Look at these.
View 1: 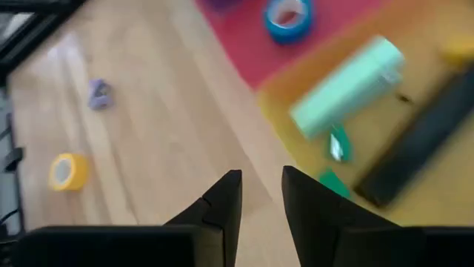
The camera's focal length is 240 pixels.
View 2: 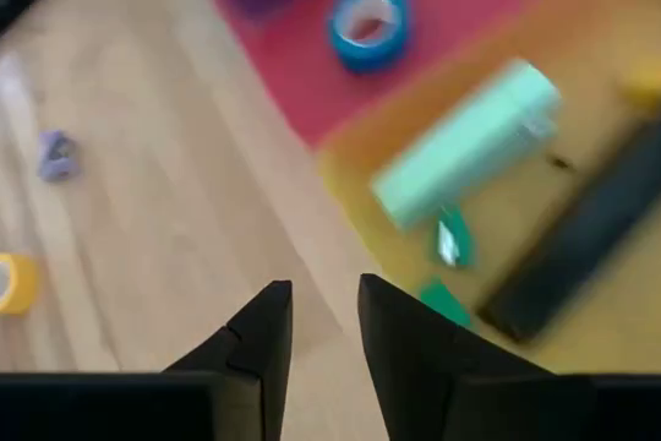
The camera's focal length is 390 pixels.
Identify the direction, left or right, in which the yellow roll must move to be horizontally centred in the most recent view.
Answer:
right
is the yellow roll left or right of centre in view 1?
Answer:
left
